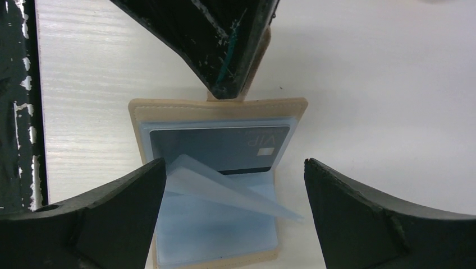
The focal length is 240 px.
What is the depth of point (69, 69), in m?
0.16
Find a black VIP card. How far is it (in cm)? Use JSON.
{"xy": [238, 151], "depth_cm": 16.3}
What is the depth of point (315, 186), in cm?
12.7
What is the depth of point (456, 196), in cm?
26.3
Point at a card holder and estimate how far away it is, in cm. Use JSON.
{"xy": [220, 140], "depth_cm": 15.0}
